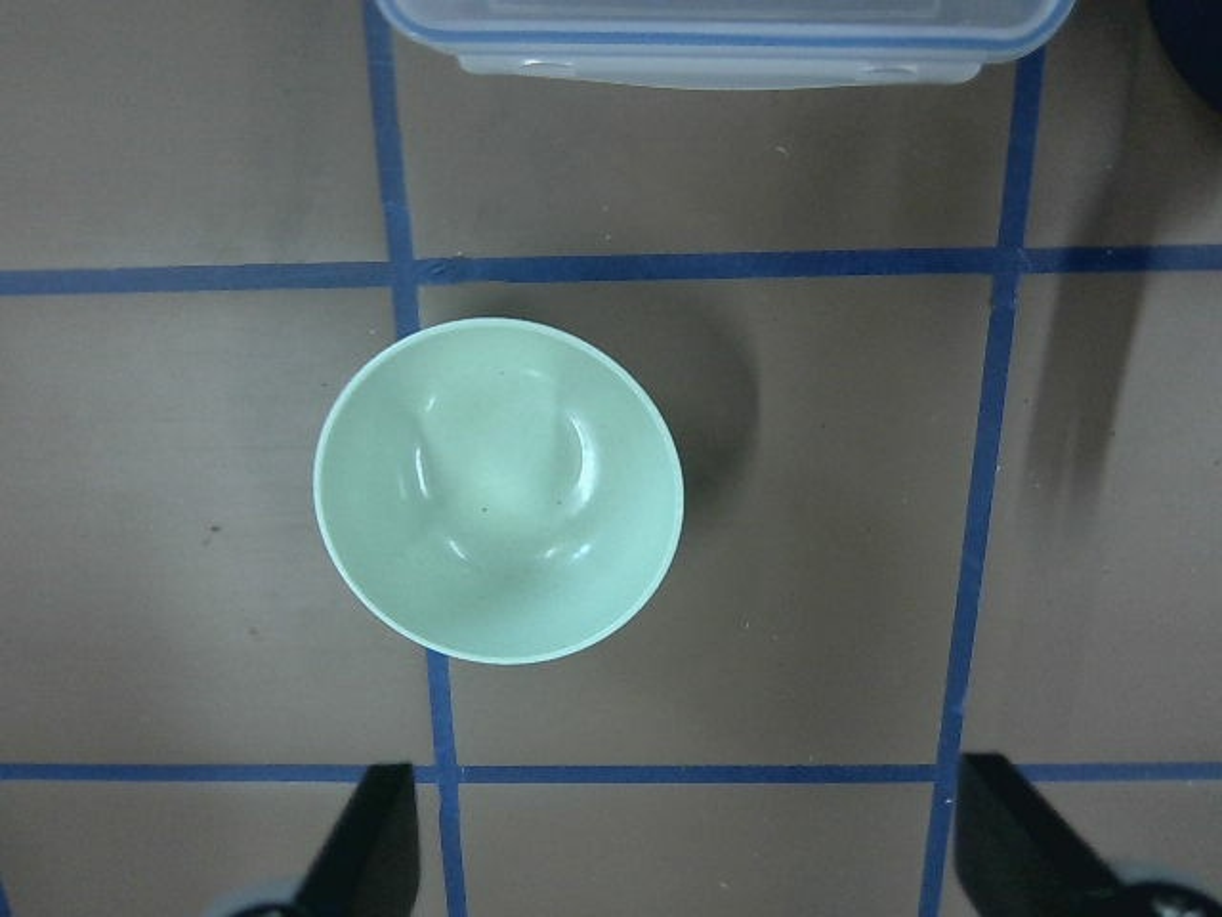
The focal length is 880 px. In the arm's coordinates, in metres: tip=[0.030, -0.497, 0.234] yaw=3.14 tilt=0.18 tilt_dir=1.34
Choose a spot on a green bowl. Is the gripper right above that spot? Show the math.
Green bowl: at (499, 478)
Going straight down, the gripper lands at: (667, 499)
Offset right in the picture ≈ -0.071 m
Offset up in the picture ≈ -0.006 m, after correcting for the viewing angle (in raw pixels, the point is above the landing spot)
Picture right, in the arm's axes = (cos(yaw), sin(yaw)) = (cos(3.14), sin(3.14)) = (-1.000, 0.002)
Picture up, in the arm's axes = (-sin(yaw), cos(yaw)) = (-0.002, -1.000)
Move = offset right × picture right + offset up × picture up = -0.071 × (-1.000, 0.002) + (-0.006) × (-0.002, -1.000) = (0.071, 0.006) m
New position = tip + move = (0.030, -0.497) + (0.071, 0.006) = (0.101, -0.491) m
Length of the move = √(0.071² + 0.006²) = 0.071 m
Lined up (within 0.02 m)? 0.071 ≥ 0.02, so no
